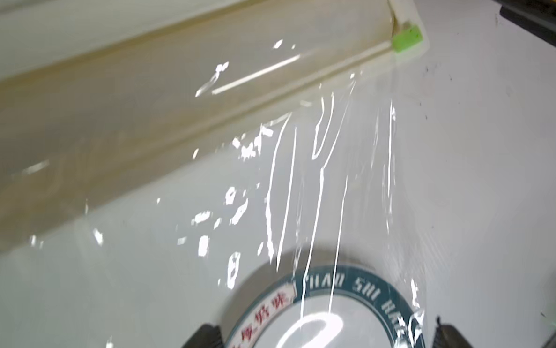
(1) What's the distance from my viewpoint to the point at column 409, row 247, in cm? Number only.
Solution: 27.8
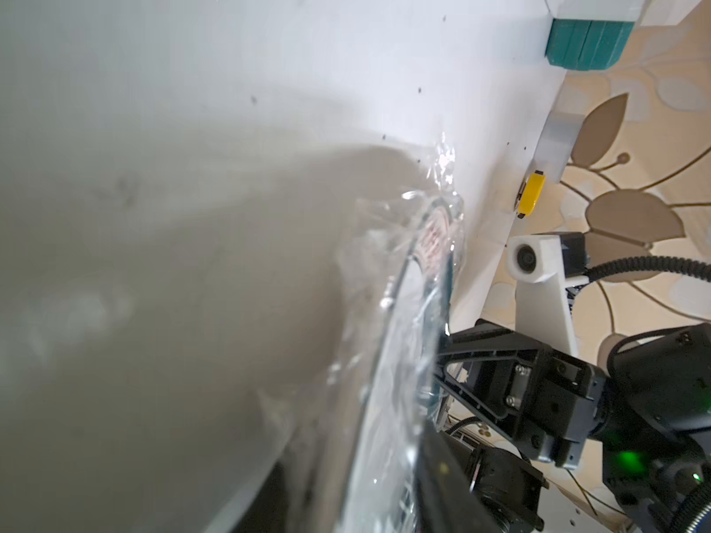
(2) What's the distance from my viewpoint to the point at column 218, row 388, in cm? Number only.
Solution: 6.7
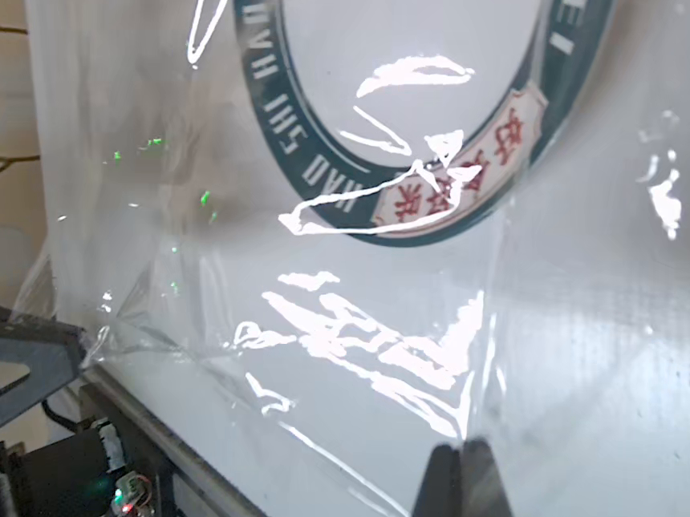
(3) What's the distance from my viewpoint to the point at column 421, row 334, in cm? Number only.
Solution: 19.3
